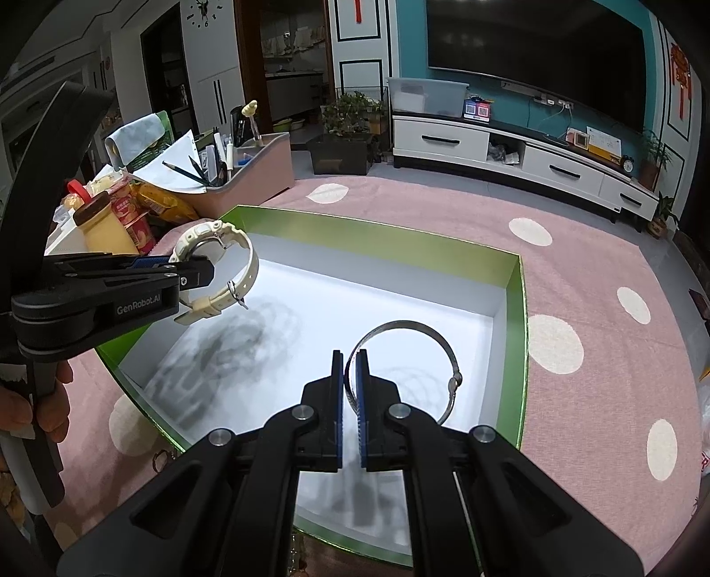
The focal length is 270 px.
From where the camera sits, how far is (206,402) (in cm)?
18.2

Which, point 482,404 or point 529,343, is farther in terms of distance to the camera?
point 529,343

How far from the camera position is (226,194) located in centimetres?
35.1

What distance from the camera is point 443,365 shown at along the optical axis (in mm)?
197

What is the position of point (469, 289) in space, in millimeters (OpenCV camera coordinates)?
(100, 1, 216)

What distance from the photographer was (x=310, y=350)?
216 millimetres

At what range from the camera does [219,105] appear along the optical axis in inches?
79.67

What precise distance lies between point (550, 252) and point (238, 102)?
2720 millimetres

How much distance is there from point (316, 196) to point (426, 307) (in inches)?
10.50

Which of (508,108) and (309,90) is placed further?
(309,90)

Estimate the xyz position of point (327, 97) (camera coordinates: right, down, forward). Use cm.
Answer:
(-32.4, -263.3, 310.4)

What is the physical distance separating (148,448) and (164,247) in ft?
0.930

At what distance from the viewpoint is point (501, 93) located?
1.266 metres

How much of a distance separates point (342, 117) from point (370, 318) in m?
1.810

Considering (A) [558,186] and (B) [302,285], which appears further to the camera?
(A) [558,186]

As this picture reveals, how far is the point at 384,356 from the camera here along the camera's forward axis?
0.208 metres

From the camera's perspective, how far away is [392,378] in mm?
194

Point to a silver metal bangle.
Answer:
[425,341]
